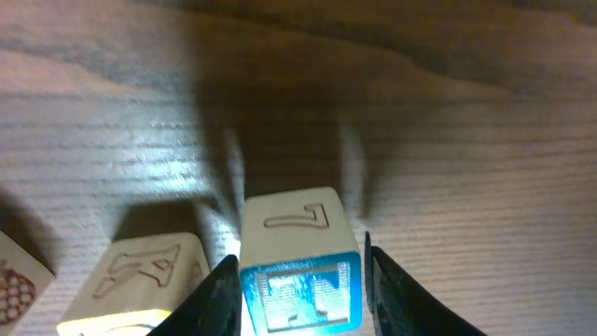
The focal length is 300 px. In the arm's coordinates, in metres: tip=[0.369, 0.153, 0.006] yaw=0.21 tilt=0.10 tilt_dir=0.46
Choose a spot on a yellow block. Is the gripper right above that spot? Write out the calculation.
Yellow block: pixel (140, 279)
Spot straight below the gripper: (295, 277)
Offset right in the image ~ -0.043 m
Offset up in the image ~ 0.007 m
Image right, in the arm's axes = (cos(yaw), sin(yaw)) = (cos(0.21), sin(0.21)) = (0.978, 0.208)
Image up, in the arm's axes = (-sin(yaw), cos(yaw)) = (-0.208, 0.978)
Move = offset right * image right + offset up * image up = -0.043 * (0.978, 0.208) + 0.007 * (-0.208, 0.978) = (-0.044, -0.002) m
Target = tip + move = (0.369, 0.153) + (-0.044, -0.002) = (0.325, 0.151) m
Distance to move = sqrt((-0.044)**2 + (-0.002)**2) = 0.044 m
Lined up (within 0.02 m)? 0.044 >= 0.02, so no
